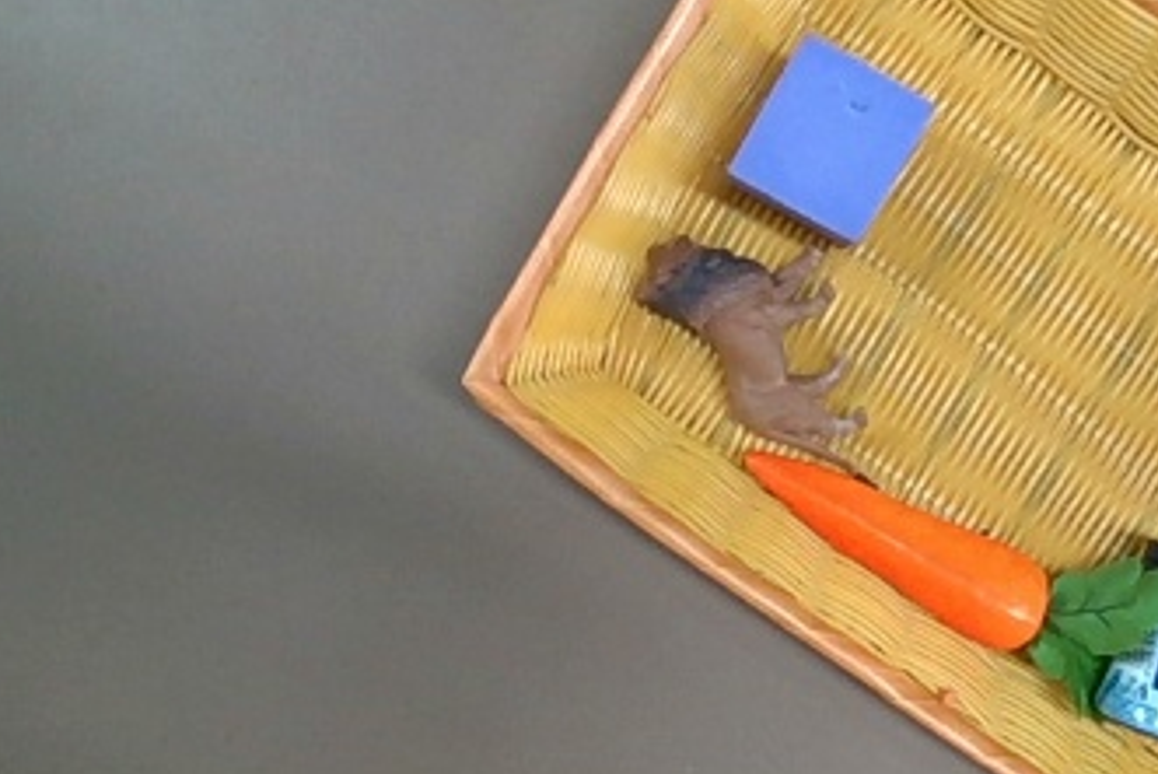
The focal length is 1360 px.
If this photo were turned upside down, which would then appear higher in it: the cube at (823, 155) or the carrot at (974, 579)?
the carrot
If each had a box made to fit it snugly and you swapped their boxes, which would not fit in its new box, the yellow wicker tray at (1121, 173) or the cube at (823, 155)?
the yellow wicker tray
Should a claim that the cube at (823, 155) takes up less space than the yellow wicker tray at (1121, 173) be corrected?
no
